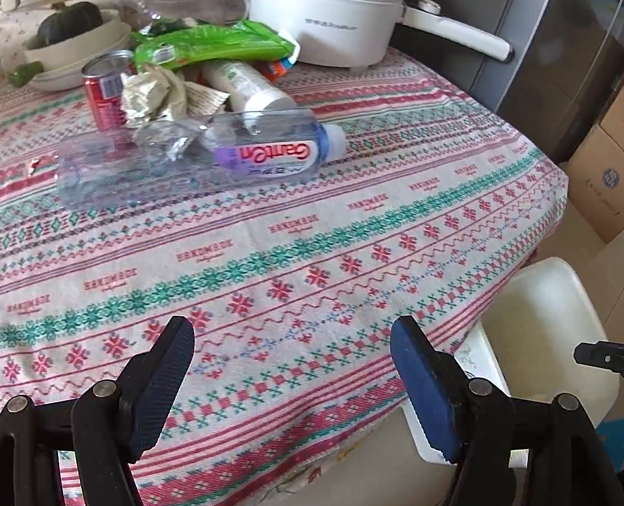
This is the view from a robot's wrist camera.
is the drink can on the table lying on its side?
no, it's standing upright
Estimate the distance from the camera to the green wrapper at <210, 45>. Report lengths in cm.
29.9 centimeters
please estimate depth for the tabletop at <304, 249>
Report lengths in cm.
24.5 centimeters
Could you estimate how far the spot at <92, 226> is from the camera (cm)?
22.0 centimeters
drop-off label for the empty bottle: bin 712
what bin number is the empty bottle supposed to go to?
the empty bottle should go to bin 712.
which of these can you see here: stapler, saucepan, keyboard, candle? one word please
saucepan
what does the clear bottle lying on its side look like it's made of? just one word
plastic
